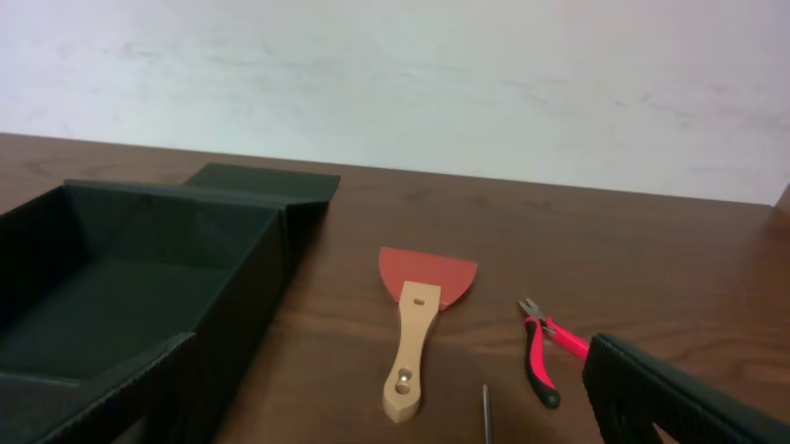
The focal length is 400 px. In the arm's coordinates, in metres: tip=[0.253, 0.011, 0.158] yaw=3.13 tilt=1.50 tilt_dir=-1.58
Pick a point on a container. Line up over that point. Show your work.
Container: pixel (253, 278)
Where the gripper would land: below the picture
Offset right in the picture ≈ -0.095 m
Offset up in the picture ≈ 0.164 m
Picture right, in the arm's axes = (cos(yaw), sin(yaw)) = (cos(3.13), sin(3.13)) = (-1.000, 0.012)
Picture up, in the arm's axes = (-sin(yaw), cos(yaw)) = (-0.012, -1.000)
Move = offset right × picture right + offset up × picture up = -0.095 × (-1.000, 0.012) + 0.164 × (-0.012, -1.000) = (0.093, -0.165) m
New position = tip + move = (0.253, 0.011) + (0.093, -0.165) = (0.346, -0.154) m
Distance to move = √(0.093² + (-0.165)²) = 0.189 m
Lined up already (within 0.02 m)? 0.189 ≥ 0.02, so no
